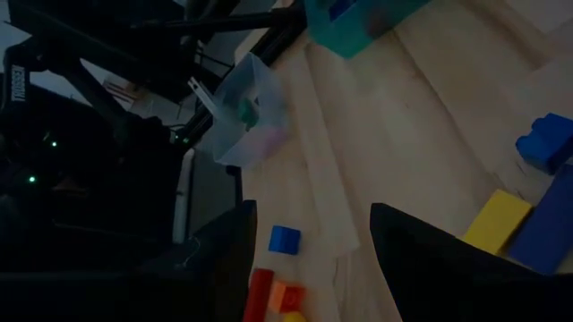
Query: In standard image coordinates, where y grows downward, which of the orange cube seen at [287, 293] or the small blue block seen at [285, 236] has the smaller y value?
Result: the small blue block
Query: If the items were listed from top to bottom as they appear in the image, would the orange cube seen at [287, 293] come before the small blue block seen at [285, 236]?
Result: no
